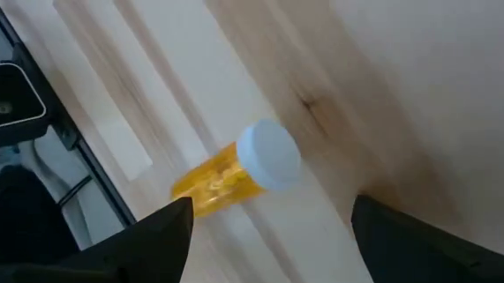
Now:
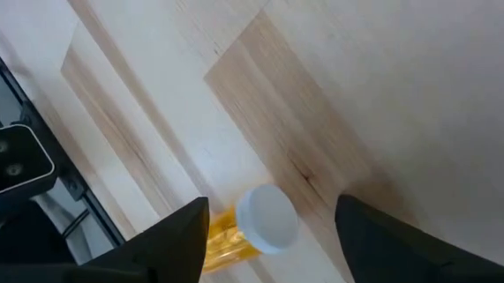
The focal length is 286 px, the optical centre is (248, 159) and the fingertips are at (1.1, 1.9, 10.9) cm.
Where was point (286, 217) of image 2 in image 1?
[287, 154]
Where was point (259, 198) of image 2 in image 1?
[260, 135]
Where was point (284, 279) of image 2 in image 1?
[278, 220]
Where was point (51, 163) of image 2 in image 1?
[43, 106]
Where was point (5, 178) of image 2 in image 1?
out of view
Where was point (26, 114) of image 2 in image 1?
[17, 55]
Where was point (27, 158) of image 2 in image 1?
[18, 98]
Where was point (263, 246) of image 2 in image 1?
[263, 182]
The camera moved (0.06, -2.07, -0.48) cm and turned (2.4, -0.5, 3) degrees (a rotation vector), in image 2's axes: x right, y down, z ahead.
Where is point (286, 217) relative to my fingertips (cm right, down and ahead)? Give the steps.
In image 1: (287, 154)
Lens distortion: small
With the camera's turn undone = (287, 154) rotated by (-2.4, 0.5, -3) degrees = (290, 164)
Parallax in y = 164 - 217 = -53 px
Pixels from centre = 164 - 159 = 5 px
Depth = (focal length * move down - pixels from centre * move ahead) / parallax = (286 * (-2.07) - 5 * (-0.48)) / (-53) = (-592.02 - (-2.4)) / (-53) = -589.62 / (-53) = 11.1 cm
Right of the camera = (x - centre x) * depth / focal length = (286 - 248) * 11.1 / 286 = 1.5 cm
Down from the camera = (y - centre y) * depth / focal length = (217 - 159) * 11.1 / 286 = 2.3 cm
From the fingertips = (right, down, depth) - fingertips = (1.5, 2.3, 11.1) - (1.1, 1.9, 10.9) = (0.4, 0.4, 0.2) cm
Between the fingers? yes
